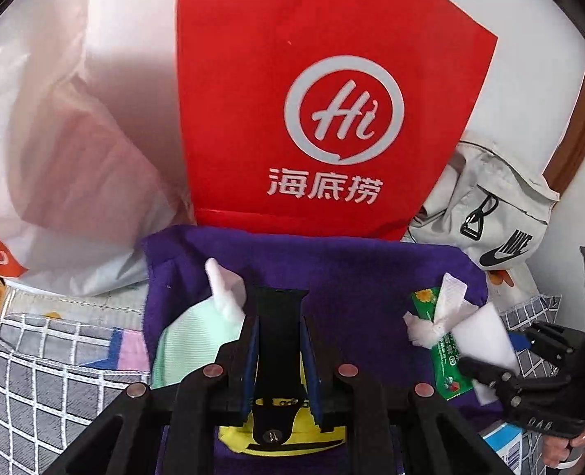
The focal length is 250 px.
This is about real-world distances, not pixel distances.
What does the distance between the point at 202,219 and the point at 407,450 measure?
226 millimetres

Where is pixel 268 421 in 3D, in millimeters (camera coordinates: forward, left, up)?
(90, 10, -81)

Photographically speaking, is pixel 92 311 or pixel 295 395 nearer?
pixel 295 395

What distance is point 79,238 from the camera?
0.125 meters

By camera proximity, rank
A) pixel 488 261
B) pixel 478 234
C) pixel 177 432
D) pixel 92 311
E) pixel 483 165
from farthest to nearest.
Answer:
pixel 488 261
pixel 478 234
pixel 483 165
pixel 92 311
pixel 177 432

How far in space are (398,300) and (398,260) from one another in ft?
0.146

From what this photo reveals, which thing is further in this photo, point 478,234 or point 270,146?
point 478,234

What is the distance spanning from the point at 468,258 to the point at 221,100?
314mm

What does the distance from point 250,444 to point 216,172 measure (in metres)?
0.188

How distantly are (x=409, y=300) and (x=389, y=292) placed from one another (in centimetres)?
2.5

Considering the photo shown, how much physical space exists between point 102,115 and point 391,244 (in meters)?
0.287

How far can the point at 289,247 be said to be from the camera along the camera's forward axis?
0.233 metres

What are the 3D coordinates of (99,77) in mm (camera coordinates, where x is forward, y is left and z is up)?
(172, 204, 183)

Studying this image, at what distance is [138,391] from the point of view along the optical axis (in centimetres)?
5.5

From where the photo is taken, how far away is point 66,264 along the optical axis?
128 mm

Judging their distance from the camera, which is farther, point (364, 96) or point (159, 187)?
point (159, 187)

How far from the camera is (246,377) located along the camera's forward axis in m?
0.071

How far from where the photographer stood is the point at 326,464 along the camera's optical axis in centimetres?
12.6

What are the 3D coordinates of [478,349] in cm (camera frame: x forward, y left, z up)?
(14.5, -14.9, -8.4)

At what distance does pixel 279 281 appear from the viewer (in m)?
0.233

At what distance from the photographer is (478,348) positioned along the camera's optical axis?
0.145m

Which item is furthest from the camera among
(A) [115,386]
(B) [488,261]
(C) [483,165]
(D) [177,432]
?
(B) [488,261]

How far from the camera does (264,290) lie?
12.6cm
